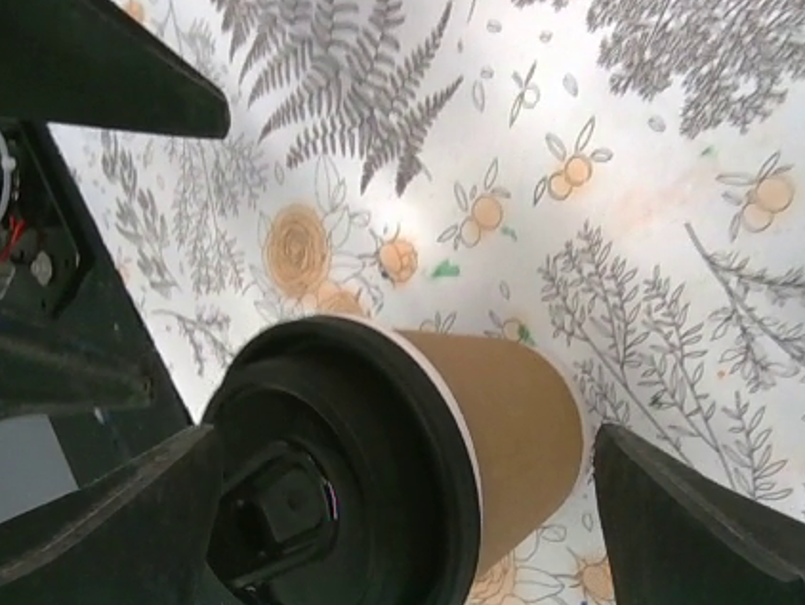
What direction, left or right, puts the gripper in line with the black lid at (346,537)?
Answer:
Going by the photo, left.
